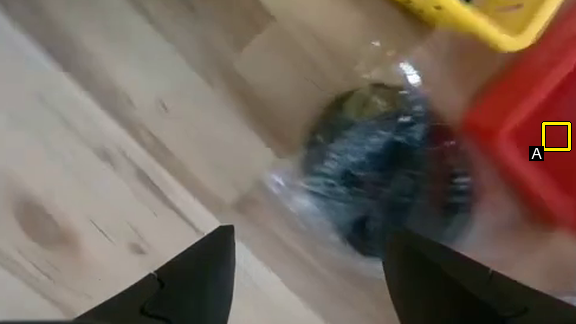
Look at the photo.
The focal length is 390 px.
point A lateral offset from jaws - 13 cm to the right
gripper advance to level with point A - 9 cm
